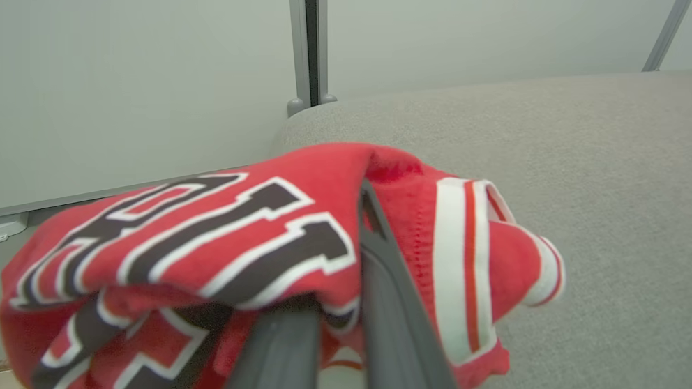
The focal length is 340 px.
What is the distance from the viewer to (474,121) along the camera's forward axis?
0.428m

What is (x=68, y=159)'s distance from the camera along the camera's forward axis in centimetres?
69.3

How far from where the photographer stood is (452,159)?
14.24 inches

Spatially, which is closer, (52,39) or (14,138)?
(52,39)

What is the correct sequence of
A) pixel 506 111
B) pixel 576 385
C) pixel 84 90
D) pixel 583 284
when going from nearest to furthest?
pixel 576 385, pixel 583 284, pixel 506 111, pixel 84 90

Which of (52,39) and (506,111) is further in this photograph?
(52,39)

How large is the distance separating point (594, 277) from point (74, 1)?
2.622 ft

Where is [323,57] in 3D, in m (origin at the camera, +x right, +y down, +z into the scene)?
(-0.051, -0.300, 0.724)

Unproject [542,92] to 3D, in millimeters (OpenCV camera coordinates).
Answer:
(299, -156, 505)

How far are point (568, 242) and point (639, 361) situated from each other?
9.2 centimetres

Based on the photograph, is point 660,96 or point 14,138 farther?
point 14,138

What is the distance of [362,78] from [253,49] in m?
0.254

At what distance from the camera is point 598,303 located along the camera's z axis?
0.240 meters

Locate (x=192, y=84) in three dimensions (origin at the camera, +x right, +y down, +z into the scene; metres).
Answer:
(-0.313, -0.224, 0.678)

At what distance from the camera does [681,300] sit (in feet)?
0.794

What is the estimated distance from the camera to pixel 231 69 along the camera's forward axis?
681 mm

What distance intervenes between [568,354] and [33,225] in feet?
3.354

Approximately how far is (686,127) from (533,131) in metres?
0.219

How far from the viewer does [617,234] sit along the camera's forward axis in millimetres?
283

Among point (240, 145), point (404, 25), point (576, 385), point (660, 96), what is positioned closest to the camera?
point (576, 385)

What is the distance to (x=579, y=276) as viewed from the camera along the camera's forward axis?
255 mm

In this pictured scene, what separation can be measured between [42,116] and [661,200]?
951 mm

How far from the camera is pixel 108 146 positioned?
70.3 centimetres
